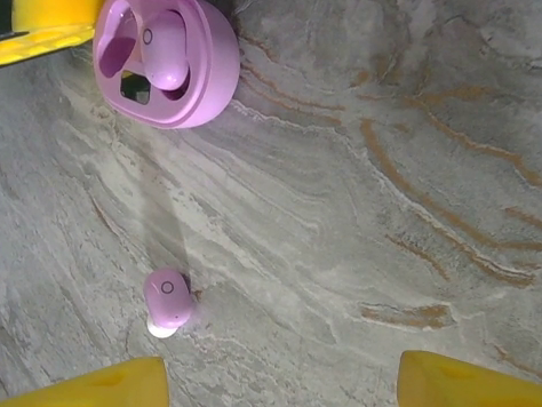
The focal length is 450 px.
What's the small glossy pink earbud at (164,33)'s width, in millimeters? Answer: It's about 12 mm across.
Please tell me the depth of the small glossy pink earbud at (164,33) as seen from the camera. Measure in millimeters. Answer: 123 mm from the camera.
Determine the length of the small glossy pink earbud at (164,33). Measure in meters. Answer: About 0.022 m, I think.
